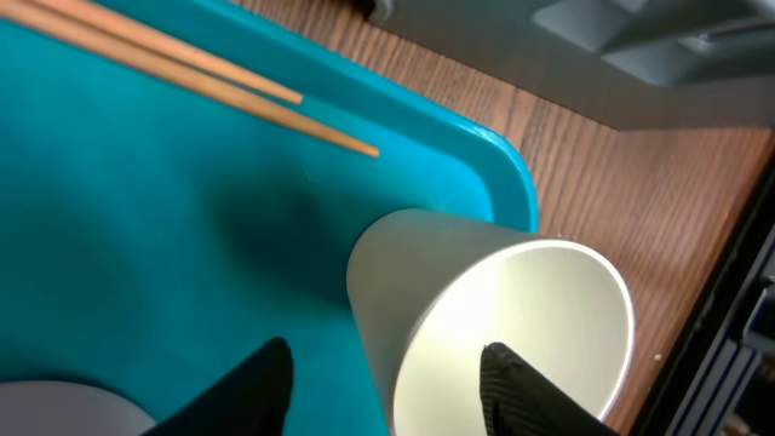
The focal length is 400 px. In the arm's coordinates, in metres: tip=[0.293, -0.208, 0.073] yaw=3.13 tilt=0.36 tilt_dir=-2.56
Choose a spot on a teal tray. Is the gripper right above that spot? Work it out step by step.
Teal tray: pixel (187, 213)
Where the gripper would land: (384, 358)
Offset right in the picture ≈ -0.053 m
Offset up in the picture ≈ 0.021 m
Picture right, in the arm's axes = (cos(yaw), sin(yaw)) = (cos(3.13), sin(3.13)) = (-1.000, 0.012)
Picture up, in the arm's axes = (-sin(yaw), cos(yaw)) = (-0.012, -1.000)
Move = offset right · picture right + offset up · picture up = -0.053 · (-1.000, 0.012) + 0.021 · (-0.012, -1.000) = (0.053, -0.022) m
New position = tip + move = (0.293, -0.208) + (0.053, -0.022) = (0.346, -0.230) m
Distance to move = √(0.053² + (-0.022)²) = 0.057 m
Lined up (within 0.02 m)? 0.057 ≥ 0.02, so no
